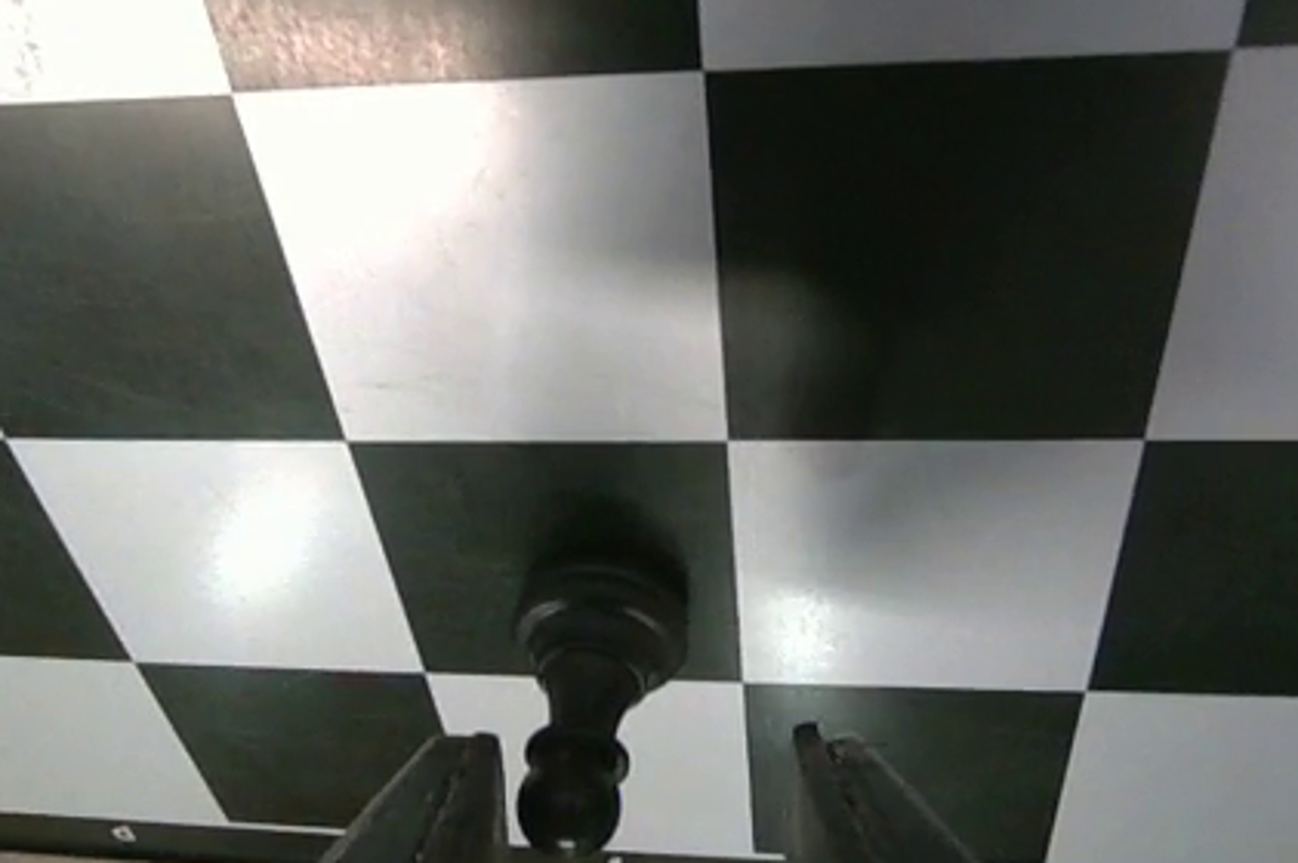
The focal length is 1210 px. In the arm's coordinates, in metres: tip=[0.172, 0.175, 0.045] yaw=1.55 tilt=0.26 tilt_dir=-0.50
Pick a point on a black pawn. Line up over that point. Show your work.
Black pawn: pixel (593, 664)
Where the gripper would land: (648, 765)
Gap right in the image ≈ -0.006 m
Gap up in the image ≈ 0.004 m
Image right, in the arm's axes = (cos(yaw), sin(yaw)) = (cos(1.55), sin(1.55)) = (0.021, 1.000)
Image up, in the arm's axes = (-sin(yaw), cos(yaw)) = (-1.000, 0.021)
Move = gap right × image right + gap up × image up = -0.006 × (0.021, 1.000) + 0.004 × (-1.000, 0.021) = (-0.004, -0.006) m
Target = tip + move = (0.172, 0.175) + (-0.004, -0.006) = (0.168, 0.169) m
Distance to move = √((-0.004)² + (-0.006)²) = 0.007 m
Lined up before the move (within 0.02 m)? 0.007 < 0.02, so yes
